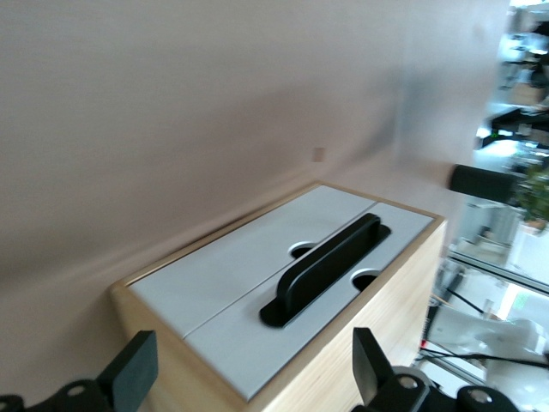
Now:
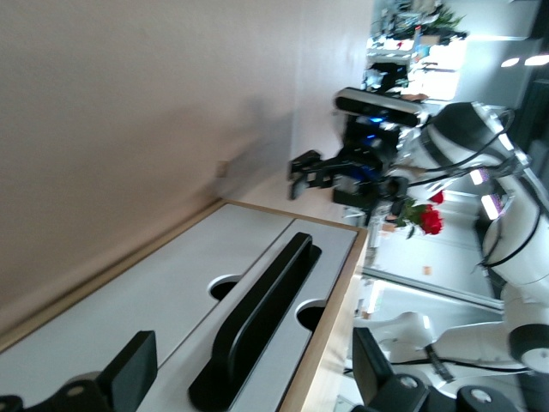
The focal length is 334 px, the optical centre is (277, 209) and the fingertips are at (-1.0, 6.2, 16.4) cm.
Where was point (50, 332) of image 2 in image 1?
[184, 263]
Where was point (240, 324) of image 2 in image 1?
[298, 273]
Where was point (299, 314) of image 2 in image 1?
[356, 279]
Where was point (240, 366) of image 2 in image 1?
[297, 303]
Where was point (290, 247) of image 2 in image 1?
[356, 224]
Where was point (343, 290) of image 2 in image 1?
[399, 265]
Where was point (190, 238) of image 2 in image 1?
[284, 211]
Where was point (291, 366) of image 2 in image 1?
[335, 311]
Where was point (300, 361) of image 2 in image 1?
[343, 309]
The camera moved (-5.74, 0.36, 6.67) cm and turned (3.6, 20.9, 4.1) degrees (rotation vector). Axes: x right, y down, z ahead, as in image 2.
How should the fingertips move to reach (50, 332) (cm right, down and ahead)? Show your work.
In image 1: (184, 263)
Lens distortion: small, but the shift is too small to rely on once the turn is undone
Depth ≈ 23.7 cm
Right of the camera ≈ -16.3 cm
Down from the camera ≈ 8.8 cm
From the fingertips = (right, down, depth) − fingertips = (-16.3, 8.8, 23.7) − (-1.0, 6.2, 16.4) = (-15.3, 2.6, 7.3) cm
Between the fingers? no
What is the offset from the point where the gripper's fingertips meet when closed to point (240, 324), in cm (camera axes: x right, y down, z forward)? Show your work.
In image 1: (298, 273)
Lens distortion: small
Corrected for the turn = (298, 273) rotated by (-3.6, -20.9, -4.1) degrees = (178, 301)
Shift in x = 178 − 240 = -62 px
Pixels from centre = 178 − 277 = -99 px
Depth = (focal length × move right − pixels from centre × move ahead) / shift = (334 × (-5.74) − (-99) × 6.67) / (-62) = (-1917.16 − (-660.33)) / (-62) = -1256.83 / (-62) = 20.3 cm
Right of the camera = (x − centre x) × depth / focal length = (240 − 277) × 20.3 / 334 = -2.2 cm
Down from the camera = (y − centre y) × depth / focal length = (324 − 209) × 20.3 / 334 = 7.0 cm
From the fingertips = (right, down, depth) − fingertips = (-2.2, 7.0, 20.3) − (-1.0, 6.2, 16.4) = (-1.2, 0.8, 3.9) cm
Between the fingers? no
